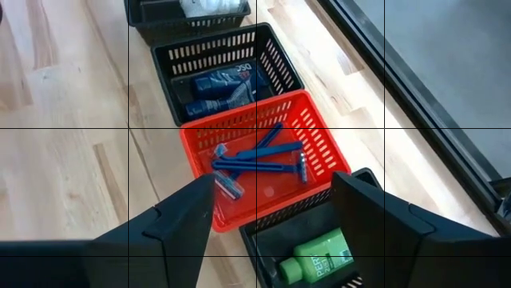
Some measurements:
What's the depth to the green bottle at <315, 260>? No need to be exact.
roughly 26 cm

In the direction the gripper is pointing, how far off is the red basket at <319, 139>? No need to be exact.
roughly 19 cm

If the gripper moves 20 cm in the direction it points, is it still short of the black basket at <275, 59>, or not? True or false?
true

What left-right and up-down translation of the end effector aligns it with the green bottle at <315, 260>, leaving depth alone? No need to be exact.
right by 5 cm and down by 15 cm

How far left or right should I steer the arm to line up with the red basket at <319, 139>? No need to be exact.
right by 6 cm

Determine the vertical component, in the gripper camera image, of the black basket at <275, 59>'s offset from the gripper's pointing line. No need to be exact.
up by 4 cm

